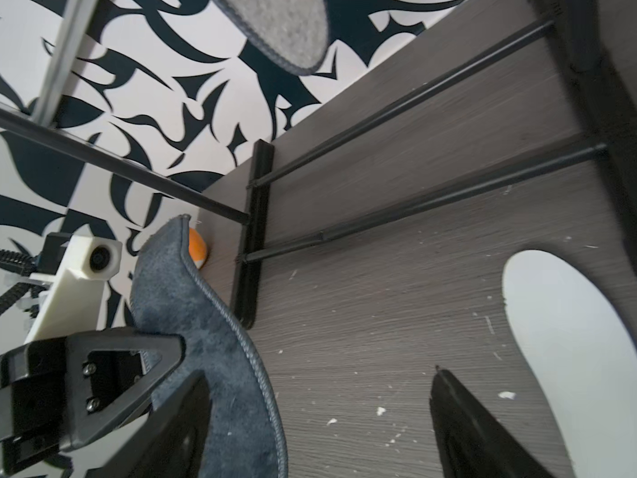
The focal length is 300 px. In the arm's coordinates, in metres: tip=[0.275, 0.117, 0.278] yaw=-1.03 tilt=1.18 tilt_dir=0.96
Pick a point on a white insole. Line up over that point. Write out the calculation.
White insole: pixel (571, 335)
Where the gripper would land: (545, 399)
Offset right in the image ≈ 0.033 m
Offset up in the image ≈ 0.042 m
Image right, in the arm's axes = (cos(yaw), sin(yaw)) = (cos(-1.03), sin(-1.03)) = (0.515, -0.857)
Image up, in the arm's axes = (-sin(yaw), cos(yaw)) = (0.857, 0.515)
Move = offset right * image right + offset up * image up = 0.033 * (0.515, -0.857) + 0.042 * (0.857, 0.515) = (0.053, -0.007) m
Target = tip + move = (0.275, 0.117) + (0.053, -0.007) = (0.328, 0.110) m
Distance to move = sqrt(0.053^2 + (-0.007)^2) = 0.053 m
Lined up before moving (within 0.02 m)? 0.053 >= 0.02, so no
